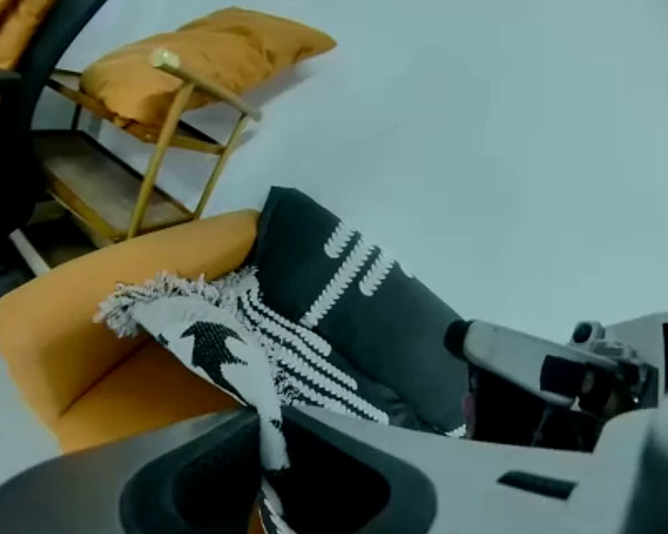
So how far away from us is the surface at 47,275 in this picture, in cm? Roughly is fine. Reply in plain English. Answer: The surface at 47,275 appears at a camera distance of 16 cm.
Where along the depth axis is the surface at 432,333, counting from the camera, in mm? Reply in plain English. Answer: The distance between the lens and the surface at 432,333 is 676 mm.
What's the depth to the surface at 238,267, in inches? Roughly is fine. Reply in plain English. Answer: From the viewpoint of this photo, the surface at 238,267 is 24 in away.
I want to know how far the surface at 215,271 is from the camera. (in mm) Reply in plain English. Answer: In camera coordinates, the surface at 215,271 has a depth of 470 mm.
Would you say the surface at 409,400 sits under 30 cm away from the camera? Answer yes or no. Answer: No
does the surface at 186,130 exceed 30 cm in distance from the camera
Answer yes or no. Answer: Yes
